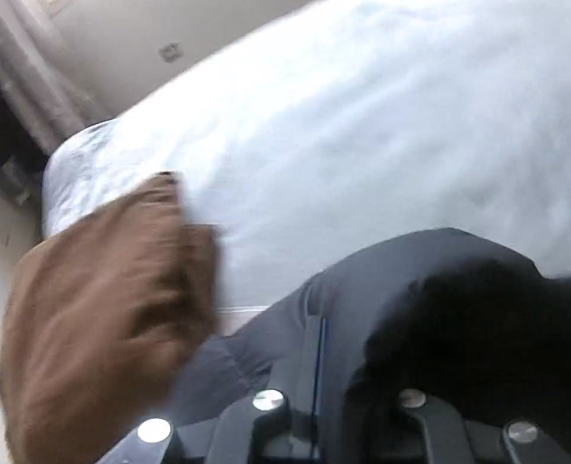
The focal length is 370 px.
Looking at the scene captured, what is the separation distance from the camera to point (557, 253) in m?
0.256

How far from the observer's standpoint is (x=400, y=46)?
0.559m

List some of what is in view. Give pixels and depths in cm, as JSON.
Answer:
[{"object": "bed", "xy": [351, 101], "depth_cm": 49.2}]

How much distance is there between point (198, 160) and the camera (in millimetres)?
537

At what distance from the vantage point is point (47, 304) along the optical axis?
325mm

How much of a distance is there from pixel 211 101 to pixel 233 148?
196 millimetres

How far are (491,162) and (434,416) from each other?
34.8 centimetres

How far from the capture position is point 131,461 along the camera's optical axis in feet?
0.197

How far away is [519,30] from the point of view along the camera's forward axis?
497 millimetres

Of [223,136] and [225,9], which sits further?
[225,9]

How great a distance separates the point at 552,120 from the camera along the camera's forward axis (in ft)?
1.131

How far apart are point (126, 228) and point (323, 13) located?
0.715 meters

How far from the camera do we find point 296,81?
586mm

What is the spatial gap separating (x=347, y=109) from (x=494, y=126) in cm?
20.1

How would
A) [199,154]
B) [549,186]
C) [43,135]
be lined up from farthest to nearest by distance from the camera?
1. [43,135]
2. [199,154]
3. [549,186]

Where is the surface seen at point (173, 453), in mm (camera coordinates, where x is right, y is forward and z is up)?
(-26, 67, -47)

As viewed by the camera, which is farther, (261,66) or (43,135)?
(43,135)

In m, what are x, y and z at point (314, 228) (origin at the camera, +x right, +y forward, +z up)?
(0.029, 0.368, 0.004)
